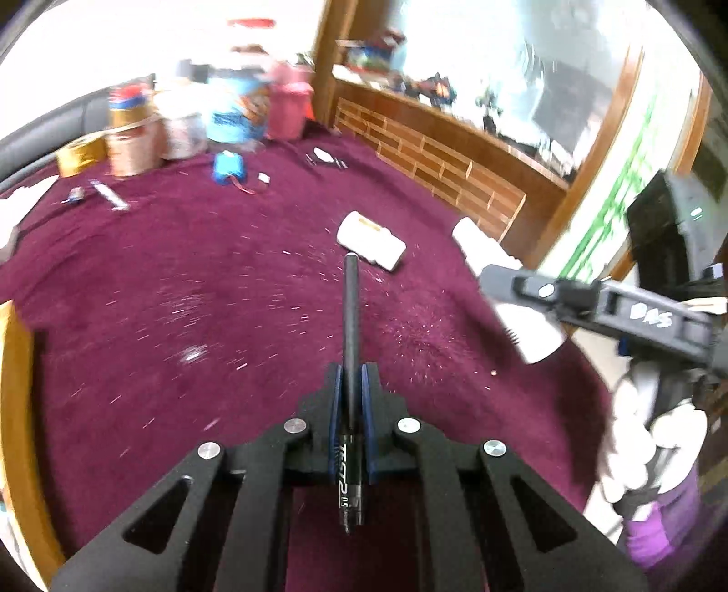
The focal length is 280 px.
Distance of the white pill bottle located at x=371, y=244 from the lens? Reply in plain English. Roughly 23.9 centimetres.
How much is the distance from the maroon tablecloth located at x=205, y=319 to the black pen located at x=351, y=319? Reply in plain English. Around 11.5 centimetres, point to point.
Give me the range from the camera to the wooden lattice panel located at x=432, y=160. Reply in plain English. Close to 87.3 centimetres.
